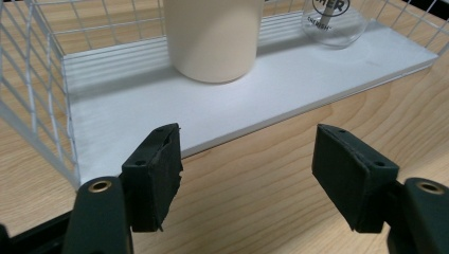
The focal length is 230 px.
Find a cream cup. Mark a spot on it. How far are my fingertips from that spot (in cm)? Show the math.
Where the fingertips would meet: at (244, 142), depth ≈ 11.4 cm
Cream cup: at (212, 36), depth ≈ 17.7 cm
Ahead = object depth - fingertip depth = 17.7 - 11.4 = 6.3 cm
Right of the fingertips ≈ -1.9 cm
Down from the fingertips ≈ -7.7 cm
Straight-line distance = √(ahead² + right² + down²) = √(6.3² + (-1.9)² + (-7.7)²) = 10.1 cm
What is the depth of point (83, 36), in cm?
27.4
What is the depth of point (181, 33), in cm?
18.1
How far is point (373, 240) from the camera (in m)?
0.15
